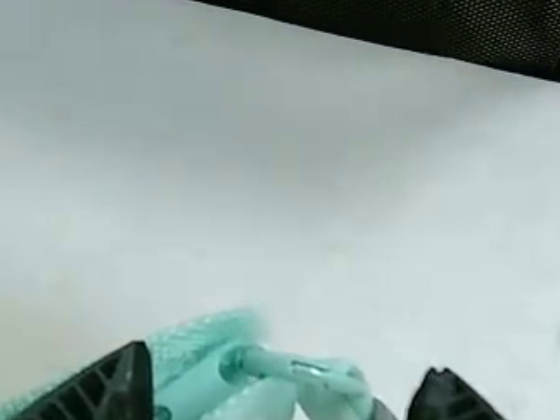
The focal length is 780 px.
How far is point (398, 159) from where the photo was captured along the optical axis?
341 mm

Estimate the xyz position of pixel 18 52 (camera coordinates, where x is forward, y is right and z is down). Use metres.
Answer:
(0.349, -0.118, -0.071)

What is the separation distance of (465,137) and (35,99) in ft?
0.62

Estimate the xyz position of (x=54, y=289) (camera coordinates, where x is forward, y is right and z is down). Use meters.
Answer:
(0.307, -0.091, 0.032)

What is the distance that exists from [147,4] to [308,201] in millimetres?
121

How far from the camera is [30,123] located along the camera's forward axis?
1.102 ft

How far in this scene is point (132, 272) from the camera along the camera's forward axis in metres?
0.31

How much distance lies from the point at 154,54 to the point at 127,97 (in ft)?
0.08

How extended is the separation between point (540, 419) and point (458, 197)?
0.09 meters

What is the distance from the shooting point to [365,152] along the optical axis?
1.118 feet

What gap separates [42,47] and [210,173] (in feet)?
0.32

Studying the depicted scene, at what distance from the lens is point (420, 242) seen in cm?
32.6

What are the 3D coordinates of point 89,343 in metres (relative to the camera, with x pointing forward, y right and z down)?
(0.298, -0.075, 0.052)

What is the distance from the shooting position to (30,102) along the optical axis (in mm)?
340

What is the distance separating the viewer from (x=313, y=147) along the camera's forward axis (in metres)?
0.34

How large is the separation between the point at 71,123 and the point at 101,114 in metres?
0.01

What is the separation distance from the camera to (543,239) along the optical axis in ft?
1.08

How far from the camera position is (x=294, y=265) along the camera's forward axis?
1.043 ft
